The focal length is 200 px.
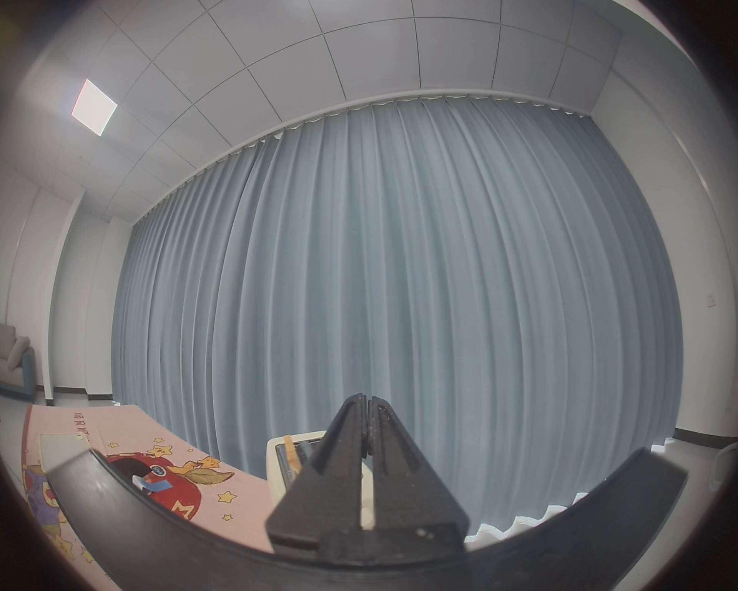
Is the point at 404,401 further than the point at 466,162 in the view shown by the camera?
No

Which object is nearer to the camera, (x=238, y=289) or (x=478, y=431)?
(x=478, y=431)

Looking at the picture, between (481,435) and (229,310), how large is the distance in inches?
57.02

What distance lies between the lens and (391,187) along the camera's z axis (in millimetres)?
1020

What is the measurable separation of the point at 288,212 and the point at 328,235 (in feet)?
1.07

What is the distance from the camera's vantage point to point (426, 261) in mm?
886

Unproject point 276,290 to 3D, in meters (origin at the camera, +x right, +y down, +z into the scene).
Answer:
(-0.487, -0.024, 0.984)

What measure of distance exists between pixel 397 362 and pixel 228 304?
100.6cm

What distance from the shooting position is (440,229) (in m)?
0.92

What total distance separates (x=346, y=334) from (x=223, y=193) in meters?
1.54

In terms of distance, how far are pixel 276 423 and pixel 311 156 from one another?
167.9cm

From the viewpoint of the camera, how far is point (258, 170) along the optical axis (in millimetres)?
1269

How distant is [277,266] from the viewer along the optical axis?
101.4 cm

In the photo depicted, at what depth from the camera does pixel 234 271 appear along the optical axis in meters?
1.08

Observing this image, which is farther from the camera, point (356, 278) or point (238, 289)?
point (238, 289)

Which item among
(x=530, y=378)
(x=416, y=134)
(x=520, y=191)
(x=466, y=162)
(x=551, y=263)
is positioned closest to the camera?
(x=530, y=378)

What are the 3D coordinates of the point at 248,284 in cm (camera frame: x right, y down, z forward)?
(-69.3, -6.0, 103.7)

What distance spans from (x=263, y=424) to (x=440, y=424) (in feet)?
2.96

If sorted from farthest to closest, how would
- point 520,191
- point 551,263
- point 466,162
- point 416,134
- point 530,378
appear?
1. point 416,134
2. point 466,162
3. point 520,191
4. point 551,263
5. point 530,378

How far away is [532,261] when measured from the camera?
2.573 feet

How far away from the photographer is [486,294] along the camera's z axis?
31.85 inches

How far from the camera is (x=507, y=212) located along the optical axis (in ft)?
2.82

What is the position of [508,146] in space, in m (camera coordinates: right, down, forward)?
(0.894, -0.960, 0.932)
